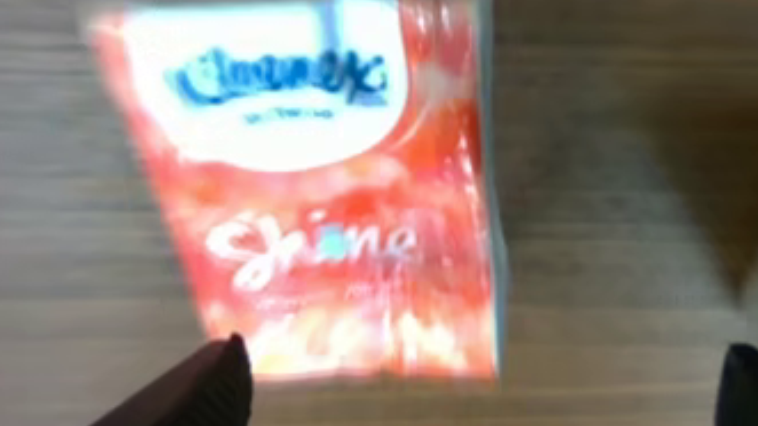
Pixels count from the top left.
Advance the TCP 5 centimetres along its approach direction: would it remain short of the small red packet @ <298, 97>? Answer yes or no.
No
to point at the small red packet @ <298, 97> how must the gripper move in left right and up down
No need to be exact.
Left: 3 centimetres, then up: 3 centimetres
